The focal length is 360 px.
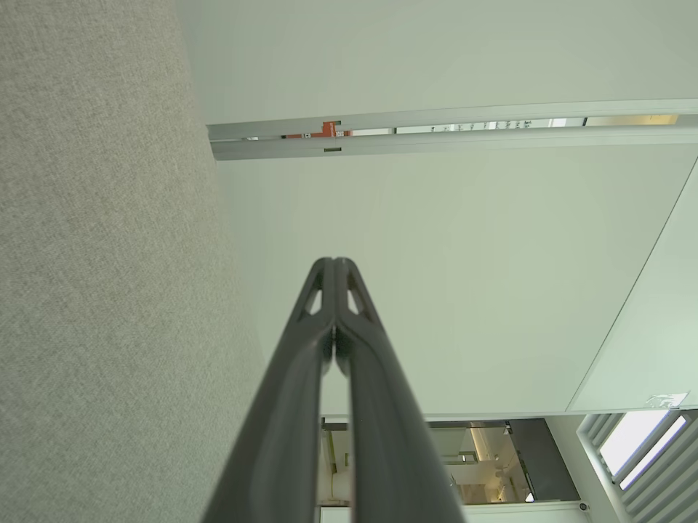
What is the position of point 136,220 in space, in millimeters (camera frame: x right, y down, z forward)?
(-141, -27, 224)

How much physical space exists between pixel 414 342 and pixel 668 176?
0.68m

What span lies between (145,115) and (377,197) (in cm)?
56.6

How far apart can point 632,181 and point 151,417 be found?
93.0 centimetres

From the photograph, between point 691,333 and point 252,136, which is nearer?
point 252,136

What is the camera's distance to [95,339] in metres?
0.19

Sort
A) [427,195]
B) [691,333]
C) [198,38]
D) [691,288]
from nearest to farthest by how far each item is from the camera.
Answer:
1. [198,38]
2. [427,195]
3. [691,288]
4. [691,333]

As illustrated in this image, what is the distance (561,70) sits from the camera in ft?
2.03

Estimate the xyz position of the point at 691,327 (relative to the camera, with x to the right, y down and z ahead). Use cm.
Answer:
(93.0, 17.9, 99.0)

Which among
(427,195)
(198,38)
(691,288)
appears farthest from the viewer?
(691,288)

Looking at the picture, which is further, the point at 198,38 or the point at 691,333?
the point at 691,333

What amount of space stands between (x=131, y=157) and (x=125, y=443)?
18.3cm

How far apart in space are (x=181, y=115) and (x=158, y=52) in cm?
5.1

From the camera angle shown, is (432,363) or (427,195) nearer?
(427,195)

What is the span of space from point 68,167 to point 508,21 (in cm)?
67.0

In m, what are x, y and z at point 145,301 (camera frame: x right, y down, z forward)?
(-0.139, 0.028, 0.233)

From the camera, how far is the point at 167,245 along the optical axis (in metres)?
0.26

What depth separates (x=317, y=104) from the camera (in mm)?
650

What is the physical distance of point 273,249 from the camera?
833 millimetres

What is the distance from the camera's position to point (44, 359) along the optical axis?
0.15m

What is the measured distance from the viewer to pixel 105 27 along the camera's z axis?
0.20 m

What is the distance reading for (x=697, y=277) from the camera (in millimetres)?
897

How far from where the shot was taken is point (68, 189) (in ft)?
0.55
